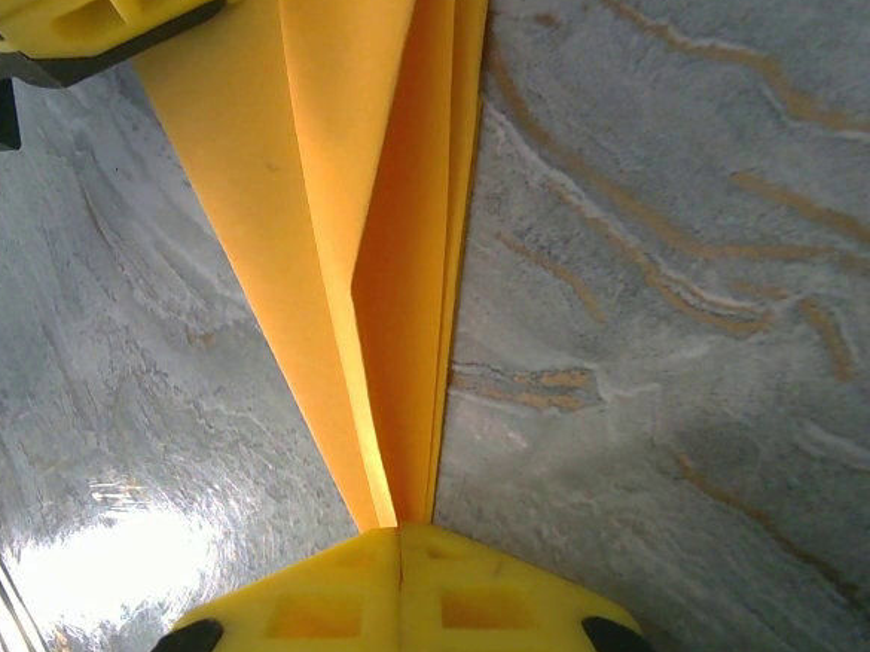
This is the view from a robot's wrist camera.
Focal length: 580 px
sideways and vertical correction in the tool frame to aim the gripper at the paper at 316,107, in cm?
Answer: The gripper should go 1.4 cm to the left and 6.5 cm up.
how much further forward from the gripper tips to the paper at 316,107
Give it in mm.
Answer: Still 33 mm.
